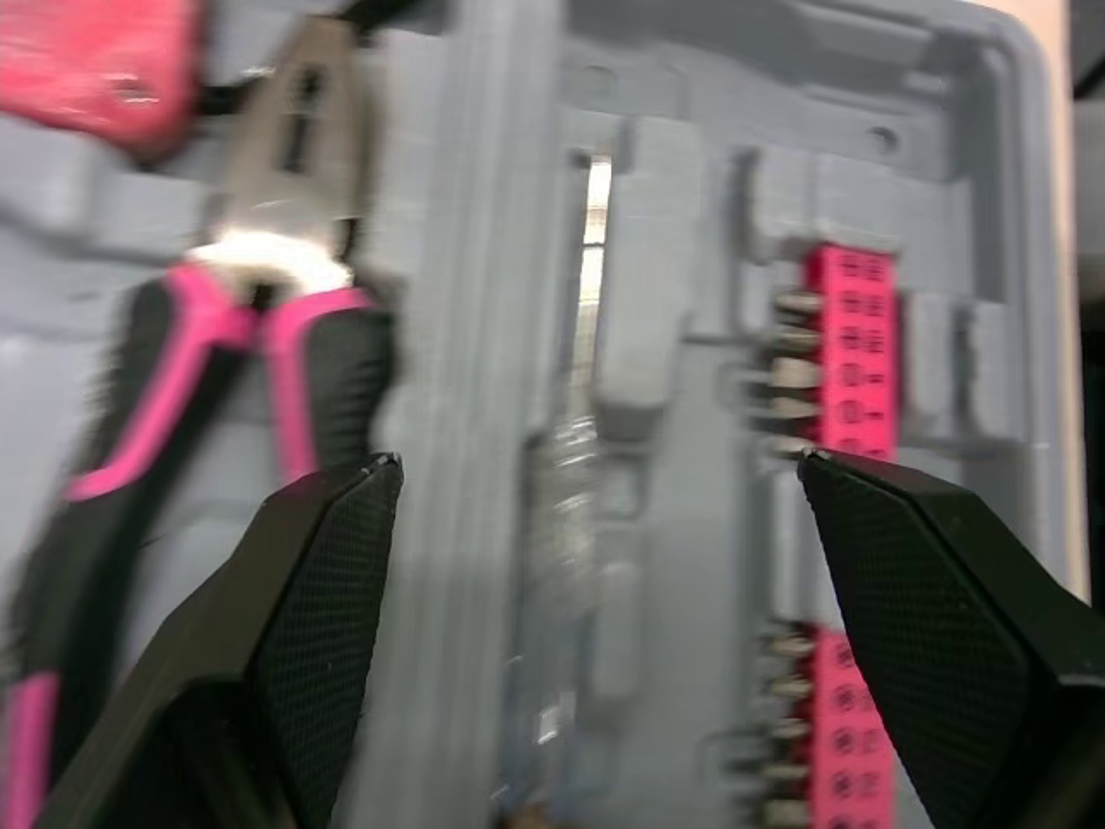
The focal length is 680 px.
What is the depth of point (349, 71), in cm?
13.3
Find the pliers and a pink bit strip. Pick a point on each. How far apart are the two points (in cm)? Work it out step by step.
Pliers: pixel (270, 285), depth: about 12.3 cm
Pink bit strip: pixel (209, 320), depth: about 11.8 cm
Gap across the image: about 1.1 cm
Depth gap = 12.3 - 11.8 = 0.5 cm
Total distance = sqrt(gap across the image^2 + depth gap^2) = sqrt(1.1^2 + 0.5^2) = 1.2 cm
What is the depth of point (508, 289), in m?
0.13
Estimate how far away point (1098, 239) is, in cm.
14.2
